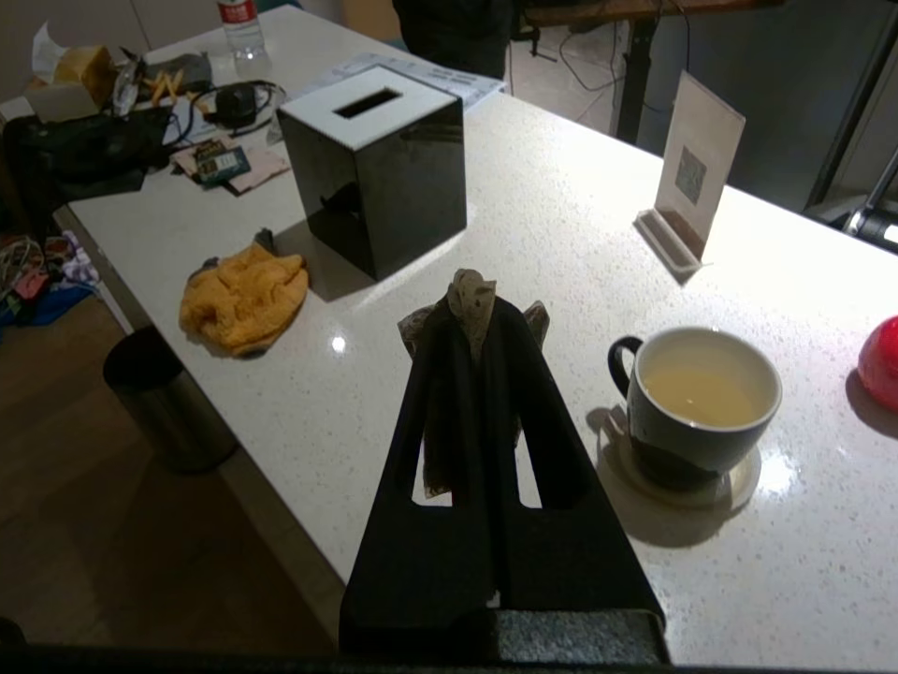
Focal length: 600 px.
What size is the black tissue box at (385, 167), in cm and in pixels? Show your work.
Real span: about 21.3 cm
Edge pixels: (359, 74), (412, 259)
Span in the image = sqrt((412 - 359)^2 + (259 - 74)^2) = 192 px
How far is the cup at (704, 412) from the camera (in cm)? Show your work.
Real span: about 10.4 cm
Edge pixels: (681, 328), (722, 473)
Span in the image = sqrt((722 - 681)^2 + (473 - 328)^2) = 151 px
Depth = focal length * real span / span in the image = 600 * 10.4 / 151 = 41.3 cm
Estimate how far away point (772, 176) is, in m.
1.690
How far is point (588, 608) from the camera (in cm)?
6.8
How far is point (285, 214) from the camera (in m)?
0.735
